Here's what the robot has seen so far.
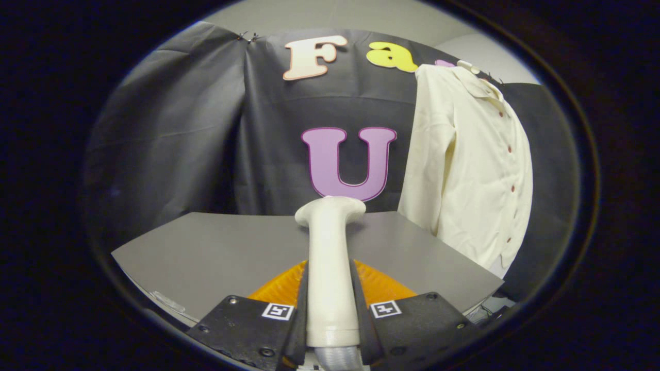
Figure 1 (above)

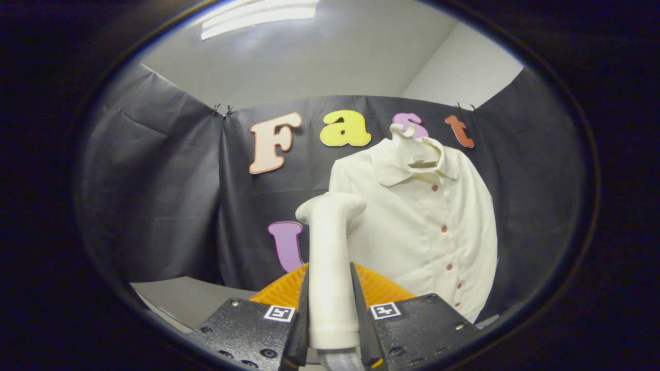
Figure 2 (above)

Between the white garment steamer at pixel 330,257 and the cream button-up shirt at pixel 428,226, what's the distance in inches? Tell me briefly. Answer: Just about 10 inches.
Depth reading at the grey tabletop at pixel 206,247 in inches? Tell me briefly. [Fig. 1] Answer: 7 inches from the camera.
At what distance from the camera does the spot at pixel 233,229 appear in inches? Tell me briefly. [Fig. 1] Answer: 10 inches from the camera.
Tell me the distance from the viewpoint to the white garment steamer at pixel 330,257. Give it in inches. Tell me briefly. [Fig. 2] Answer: About 5 inches.
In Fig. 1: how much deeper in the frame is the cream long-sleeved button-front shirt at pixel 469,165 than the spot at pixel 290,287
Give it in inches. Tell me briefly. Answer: 4 inches more distance.
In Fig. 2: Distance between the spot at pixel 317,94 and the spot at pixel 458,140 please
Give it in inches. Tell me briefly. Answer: About 77 inches apart.
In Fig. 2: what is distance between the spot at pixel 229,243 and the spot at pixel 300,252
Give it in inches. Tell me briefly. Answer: Around 12 inches.
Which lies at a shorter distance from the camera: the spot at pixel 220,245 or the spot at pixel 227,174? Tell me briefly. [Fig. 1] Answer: Closer: the spot at pixel 220,245
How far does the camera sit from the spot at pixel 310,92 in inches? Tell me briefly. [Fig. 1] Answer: Approximately 20 inches.
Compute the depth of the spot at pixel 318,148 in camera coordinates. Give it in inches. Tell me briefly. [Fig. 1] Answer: Its depth is about 22 inches.
